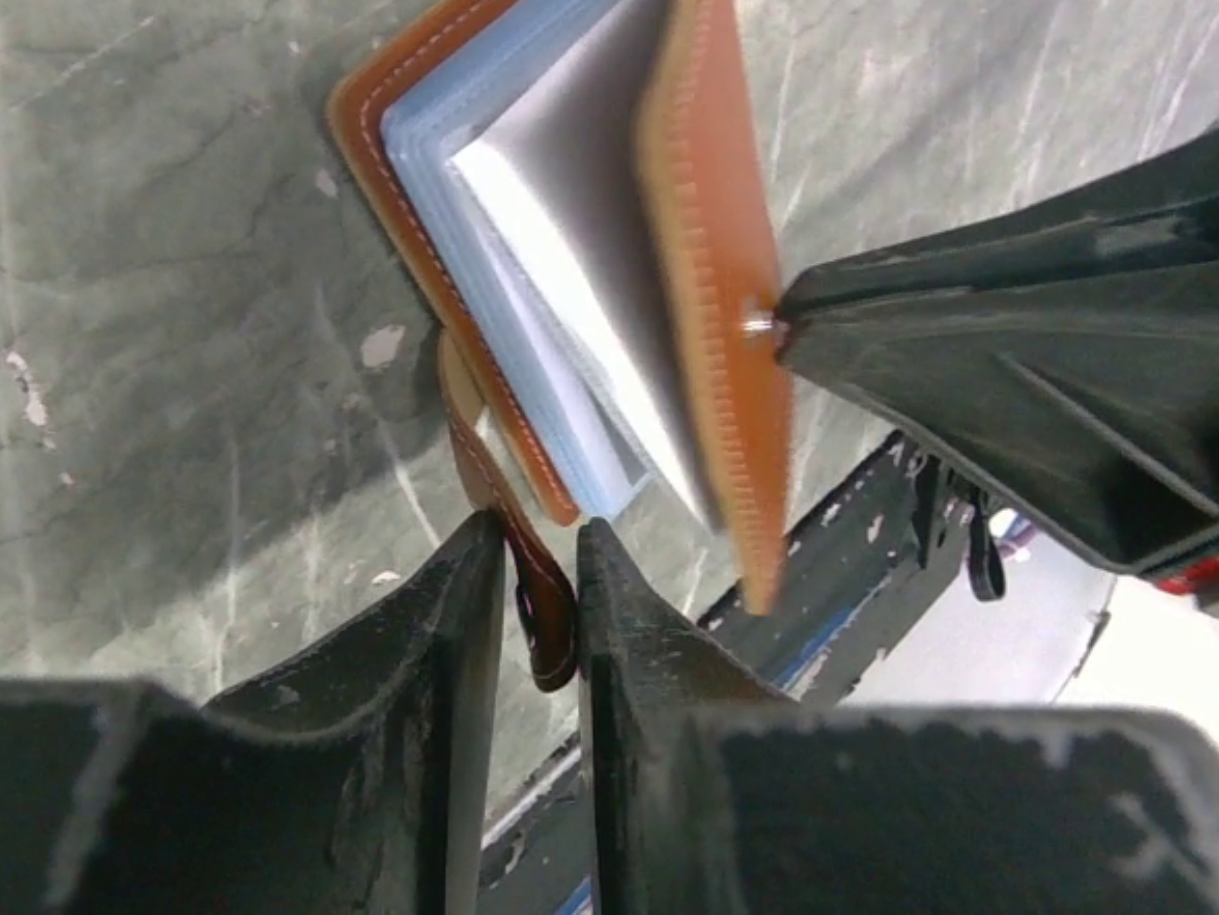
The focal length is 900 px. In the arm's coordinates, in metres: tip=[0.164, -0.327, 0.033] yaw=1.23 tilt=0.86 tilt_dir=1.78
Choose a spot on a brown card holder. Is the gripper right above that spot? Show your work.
Brown card holder: at (741, 293)
Going straight down, the gripper lands at: (443, 468)
Offset right in the image ≈ 0.038 m
Offset up in the image ≈ 0.035 m
Image right, in the arm's axes = (cos(yaw), sin(yaw)) = (cos(1.23), sin(1.23)) = (0.334, 0.942)
Image up, in the arm's axes = (-sin(yaw), cos(yaw)) = (-0.942, 0.334)
Move = offset right * image right + offset up * image up = 0.038 * (0.334, 0.942) + 0.035 * (-0.942, 0.334) = (-0.020, 0.047) m
New position = tip + move = (0.164, -0.327) + (-0.020, 0.047) = (0.144, -0.280) m
Length of the move = sqrt((-0.020)^2 + 0.047^2) = 0.051 m
Lined up (within 0.02 m)? 0.051 >= 0.02, so no
